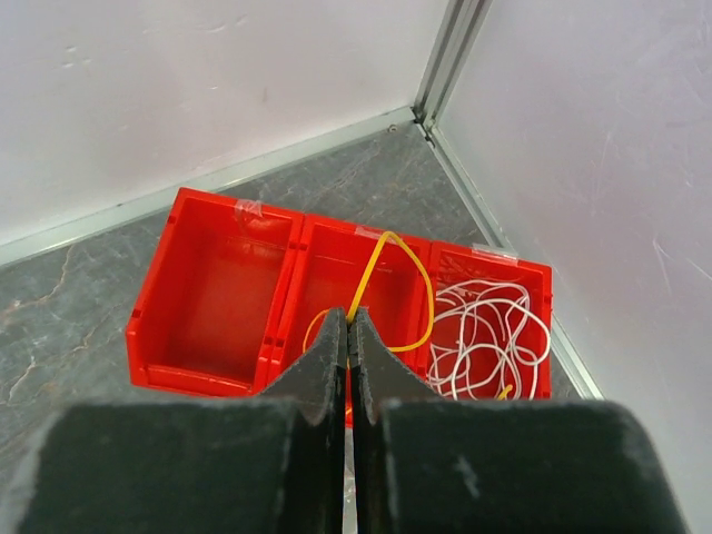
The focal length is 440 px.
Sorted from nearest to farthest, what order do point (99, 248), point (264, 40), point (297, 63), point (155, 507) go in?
point (155, 507), point (264, 40), point (297, 63), point (99, 248)

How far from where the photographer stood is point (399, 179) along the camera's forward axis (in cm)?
52.2

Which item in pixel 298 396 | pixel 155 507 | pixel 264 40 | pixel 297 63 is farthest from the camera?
pixel 297 63

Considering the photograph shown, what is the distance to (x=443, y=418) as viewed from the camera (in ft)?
0.110

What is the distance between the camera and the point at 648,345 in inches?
16.21

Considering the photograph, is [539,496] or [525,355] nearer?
[539,496]

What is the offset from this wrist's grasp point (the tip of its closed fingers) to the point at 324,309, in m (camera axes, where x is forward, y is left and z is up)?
(0.306, 0.029, -0.026)

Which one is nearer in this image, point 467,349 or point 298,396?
point 298,396

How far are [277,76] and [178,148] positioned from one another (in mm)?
129

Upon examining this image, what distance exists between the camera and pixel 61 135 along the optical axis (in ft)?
1.229

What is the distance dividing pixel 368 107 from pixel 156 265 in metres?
0.322

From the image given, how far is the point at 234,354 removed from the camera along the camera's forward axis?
1.411 feet

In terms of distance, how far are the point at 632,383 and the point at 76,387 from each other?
0.553 metres

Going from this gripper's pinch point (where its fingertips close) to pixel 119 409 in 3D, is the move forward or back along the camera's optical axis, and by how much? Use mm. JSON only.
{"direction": "back", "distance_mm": 115}

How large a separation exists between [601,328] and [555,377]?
0.072 m

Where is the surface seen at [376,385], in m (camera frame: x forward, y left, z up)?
(0.084, -0.004, -0.023)

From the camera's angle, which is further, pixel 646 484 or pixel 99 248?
pixel 99 248

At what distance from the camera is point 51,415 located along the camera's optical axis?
15.67 inches

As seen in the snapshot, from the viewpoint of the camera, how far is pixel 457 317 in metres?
0.466

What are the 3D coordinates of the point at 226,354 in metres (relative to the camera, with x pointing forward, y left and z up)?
(0.429, 0.126, -0.086)

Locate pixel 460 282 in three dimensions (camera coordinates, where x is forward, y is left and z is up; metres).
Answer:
(0.454, -0.111, -0.015)

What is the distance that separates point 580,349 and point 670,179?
0.761ft

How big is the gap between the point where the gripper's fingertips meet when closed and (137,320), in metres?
0.273

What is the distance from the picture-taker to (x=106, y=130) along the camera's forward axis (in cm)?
39.1

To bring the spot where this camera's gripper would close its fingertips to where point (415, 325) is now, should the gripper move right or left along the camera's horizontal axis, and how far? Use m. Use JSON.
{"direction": "right", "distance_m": 0.056}

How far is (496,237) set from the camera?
559 millimetres

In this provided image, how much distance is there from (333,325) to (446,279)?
34.2 centimetres
